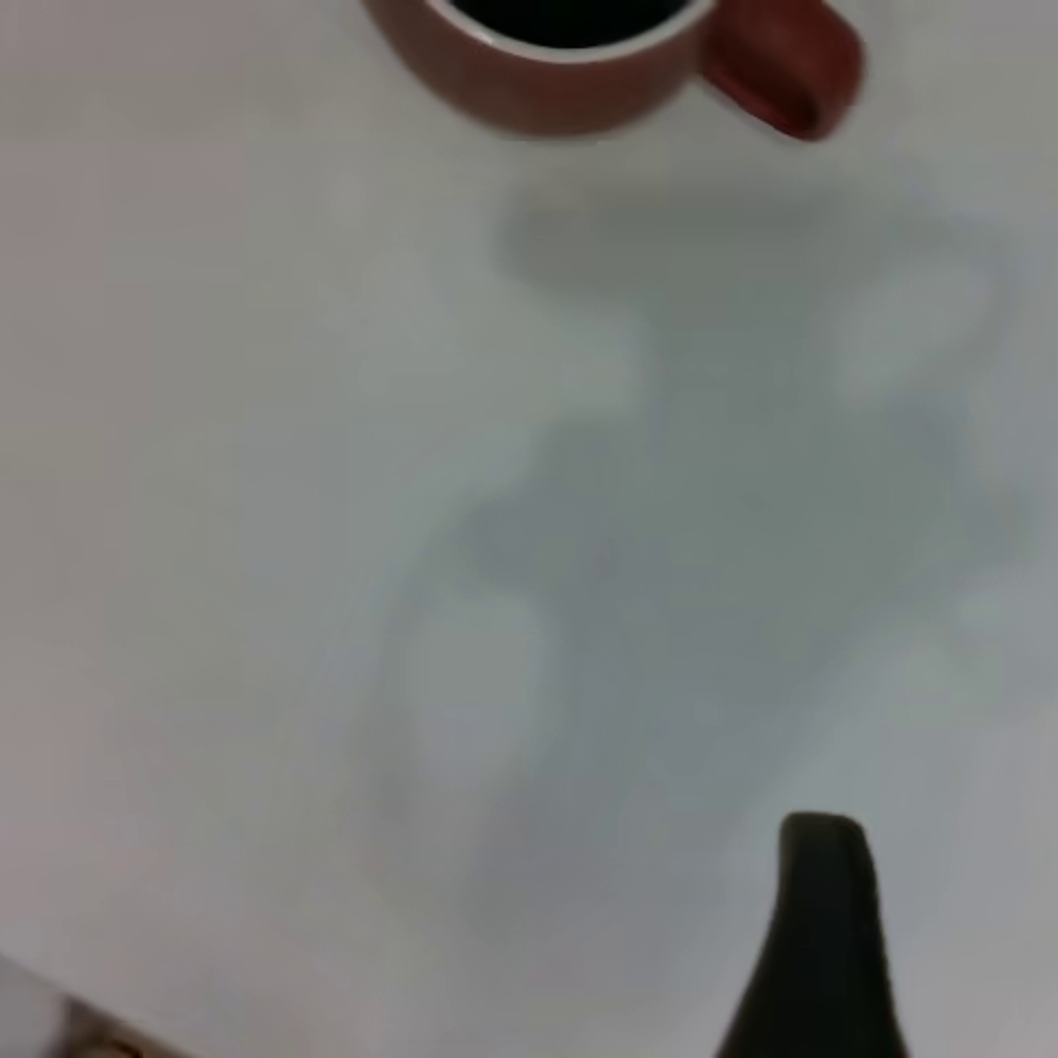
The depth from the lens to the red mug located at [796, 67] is 29.5 cm.
